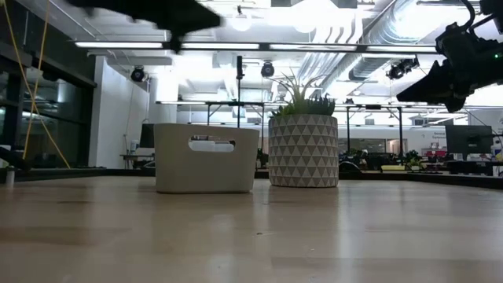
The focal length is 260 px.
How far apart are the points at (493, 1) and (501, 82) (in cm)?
12.2
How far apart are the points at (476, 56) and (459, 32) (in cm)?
8.4
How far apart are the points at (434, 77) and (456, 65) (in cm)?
8.3
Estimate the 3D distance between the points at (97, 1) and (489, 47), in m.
0.604
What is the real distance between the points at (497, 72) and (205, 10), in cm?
44.6
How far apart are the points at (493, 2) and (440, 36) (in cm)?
7.3
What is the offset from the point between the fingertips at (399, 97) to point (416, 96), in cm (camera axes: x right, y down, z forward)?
1.4, 0.2, -2.5
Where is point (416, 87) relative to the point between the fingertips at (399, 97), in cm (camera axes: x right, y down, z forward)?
1.6, -1.4, -2.5
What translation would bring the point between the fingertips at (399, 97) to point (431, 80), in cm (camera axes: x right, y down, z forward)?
3.3, -2.3, -3.6
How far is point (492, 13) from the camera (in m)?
0.396
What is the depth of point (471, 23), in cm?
39.4
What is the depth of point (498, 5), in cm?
38.1
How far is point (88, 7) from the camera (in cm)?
39.2
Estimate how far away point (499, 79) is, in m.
0.391
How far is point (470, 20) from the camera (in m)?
0.396
